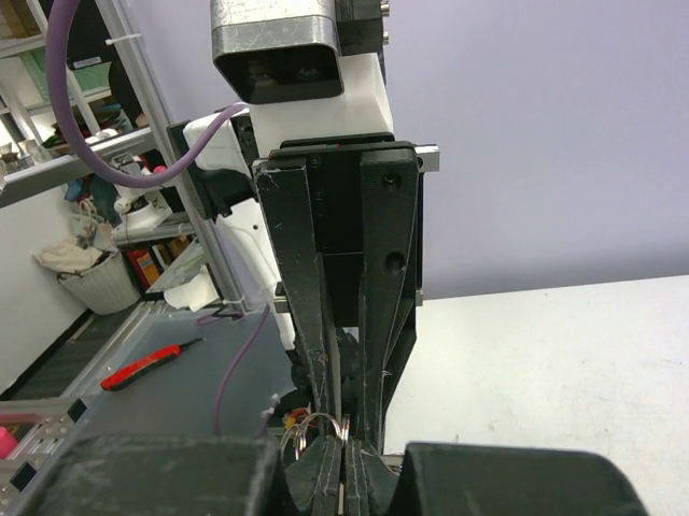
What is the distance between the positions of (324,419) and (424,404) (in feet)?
1.54

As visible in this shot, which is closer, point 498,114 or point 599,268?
point 498,114

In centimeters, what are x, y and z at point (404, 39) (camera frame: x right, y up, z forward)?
(9.0, 31.9, 61.6)

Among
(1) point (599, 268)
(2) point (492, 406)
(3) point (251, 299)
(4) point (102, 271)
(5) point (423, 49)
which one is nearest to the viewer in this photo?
(2) point (492, 406)

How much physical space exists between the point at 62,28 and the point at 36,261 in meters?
2.77

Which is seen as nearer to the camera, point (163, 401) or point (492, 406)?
point (492, 406)

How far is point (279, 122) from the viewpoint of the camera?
0.570ft

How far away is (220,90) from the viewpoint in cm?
69.0

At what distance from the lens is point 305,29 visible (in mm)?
133

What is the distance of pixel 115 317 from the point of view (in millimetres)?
2585

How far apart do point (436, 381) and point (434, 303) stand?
18.8 cm

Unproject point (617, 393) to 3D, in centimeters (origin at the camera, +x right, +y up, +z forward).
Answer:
(35.2, -17.6, 53.6)

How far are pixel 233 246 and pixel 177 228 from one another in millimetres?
644

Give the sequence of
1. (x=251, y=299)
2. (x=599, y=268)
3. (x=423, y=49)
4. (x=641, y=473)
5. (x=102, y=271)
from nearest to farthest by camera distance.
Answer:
(x=641, y=473)
(x=423, y=49)
(x=599, y=268)
(x=251, y=299)
(x=102, y=271)

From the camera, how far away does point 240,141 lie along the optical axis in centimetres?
32.9

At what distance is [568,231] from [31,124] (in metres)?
2.93

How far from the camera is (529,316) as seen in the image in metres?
0.70

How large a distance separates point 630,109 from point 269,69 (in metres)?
0.68

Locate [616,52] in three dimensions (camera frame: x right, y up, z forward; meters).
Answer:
(0.388, 0.290, 0.593)

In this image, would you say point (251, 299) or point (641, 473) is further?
point (251, 299)

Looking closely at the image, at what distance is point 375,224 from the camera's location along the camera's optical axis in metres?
0.16

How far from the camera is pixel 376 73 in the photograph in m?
0.17

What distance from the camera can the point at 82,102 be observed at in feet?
7.67
